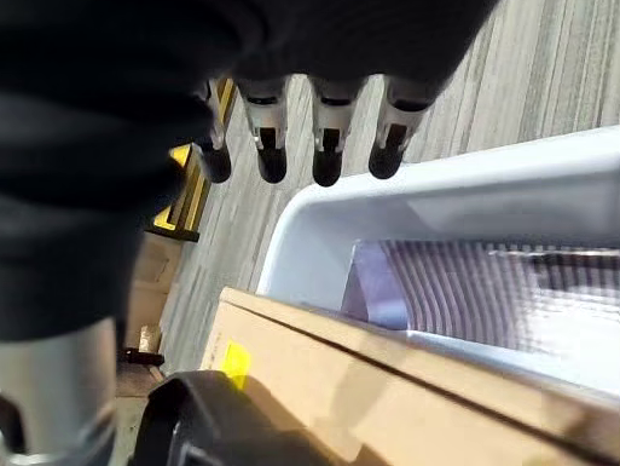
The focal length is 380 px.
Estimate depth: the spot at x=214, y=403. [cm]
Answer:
12 cm
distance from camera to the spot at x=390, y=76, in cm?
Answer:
9 cm
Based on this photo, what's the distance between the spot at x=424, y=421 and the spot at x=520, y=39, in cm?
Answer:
78 cm
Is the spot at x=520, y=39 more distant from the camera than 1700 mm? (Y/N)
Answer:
N
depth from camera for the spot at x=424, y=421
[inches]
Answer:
4 in
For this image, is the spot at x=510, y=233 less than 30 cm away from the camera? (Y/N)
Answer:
Y
